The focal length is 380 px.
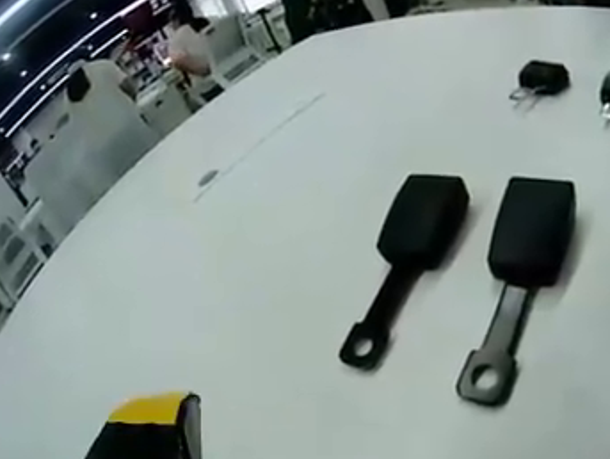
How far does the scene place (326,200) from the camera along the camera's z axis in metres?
0.379

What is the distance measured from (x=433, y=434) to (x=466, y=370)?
4.1cm

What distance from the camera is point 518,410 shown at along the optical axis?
15.6 cm

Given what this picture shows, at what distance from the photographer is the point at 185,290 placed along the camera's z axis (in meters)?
0.396

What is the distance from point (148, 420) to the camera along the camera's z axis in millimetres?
89

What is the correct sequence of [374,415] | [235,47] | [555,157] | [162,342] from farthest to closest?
1. [235,47]
2. [162,342]
3. [555,157]
4. [374,415]

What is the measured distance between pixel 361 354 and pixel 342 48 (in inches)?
30.48

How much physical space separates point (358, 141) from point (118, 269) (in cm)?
41.1

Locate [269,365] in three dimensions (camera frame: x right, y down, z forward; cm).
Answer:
(-3.0, 9.9, 26.7)

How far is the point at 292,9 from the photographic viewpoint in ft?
8.626

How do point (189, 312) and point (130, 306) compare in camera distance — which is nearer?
point (189, 312)

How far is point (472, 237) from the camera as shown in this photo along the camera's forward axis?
251 mm

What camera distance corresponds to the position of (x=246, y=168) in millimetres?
542

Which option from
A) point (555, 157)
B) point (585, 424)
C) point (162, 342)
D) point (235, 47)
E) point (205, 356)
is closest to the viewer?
point (585, 424)

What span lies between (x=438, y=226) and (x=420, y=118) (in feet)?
0.690

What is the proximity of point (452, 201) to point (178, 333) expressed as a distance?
0.280 metres

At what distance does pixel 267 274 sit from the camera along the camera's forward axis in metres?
0.342

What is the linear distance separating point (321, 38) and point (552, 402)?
1.124 m

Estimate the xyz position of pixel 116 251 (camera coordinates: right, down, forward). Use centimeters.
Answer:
(-33.2, 3.9, 59.7)

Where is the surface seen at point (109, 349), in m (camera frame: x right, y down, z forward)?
(-0.249, 0.142, 0.403)

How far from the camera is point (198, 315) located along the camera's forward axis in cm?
35.4

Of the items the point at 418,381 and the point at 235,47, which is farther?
the point at 235,47
